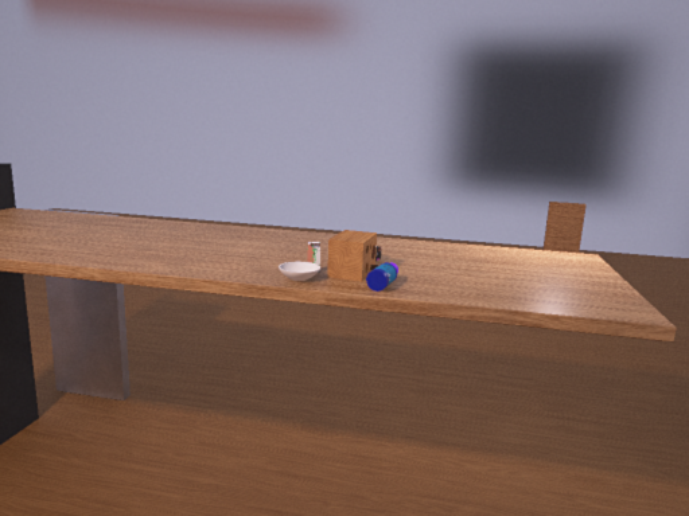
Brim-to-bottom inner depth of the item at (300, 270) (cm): 2.0
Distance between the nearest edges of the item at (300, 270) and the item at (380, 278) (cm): 10.9
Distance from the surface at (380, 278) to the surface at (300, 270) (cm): 19.7
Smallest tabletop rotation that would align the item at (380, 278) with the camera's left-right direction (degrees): 67
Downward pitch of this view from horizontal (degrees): 14
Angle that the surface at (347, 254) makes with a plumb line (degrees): 0
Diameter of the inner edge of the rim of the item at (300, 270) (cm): 8.4
